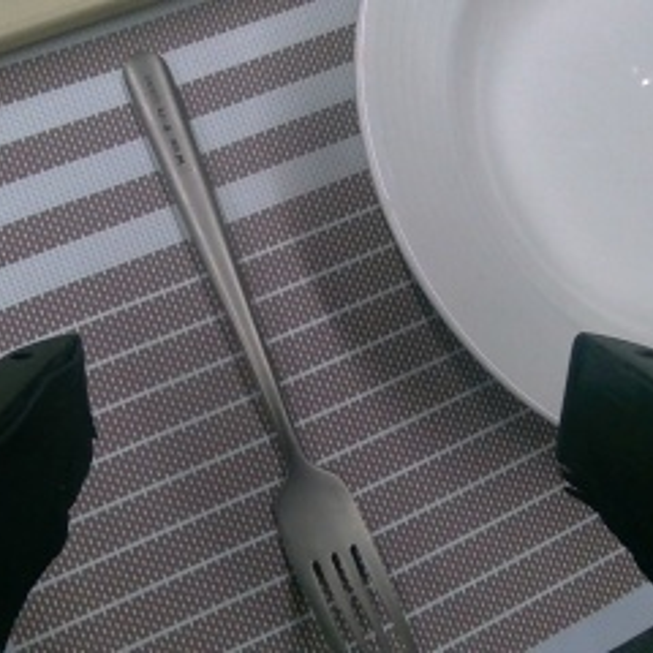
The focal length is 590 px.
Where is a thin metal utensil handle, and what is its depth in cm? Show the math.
Location: (153, 91)
Edge pixels: (139, 55), (293, 465)
Apparent size = sqrt((293 - 139)**2 + (465 - 55)**2) = 438 px
True size ~ 12.8 cm
Distance from the camera = focal length * true size / apparent size = 590 * 12.8 / 438 = 17.2 cm
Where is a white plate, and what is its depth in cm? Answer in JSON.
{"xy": [605, 137], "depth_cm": 18.6}
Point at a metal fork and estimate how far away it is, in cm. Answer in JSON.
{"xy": [330, 550], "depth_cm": 16.9}
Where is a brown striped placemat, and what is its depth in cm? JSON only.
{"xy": [14, 224], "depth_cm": 16.8}
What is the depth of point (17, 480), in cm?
7.4
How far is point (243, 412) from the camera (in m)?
0.172
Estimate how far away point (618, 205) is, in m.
0.185
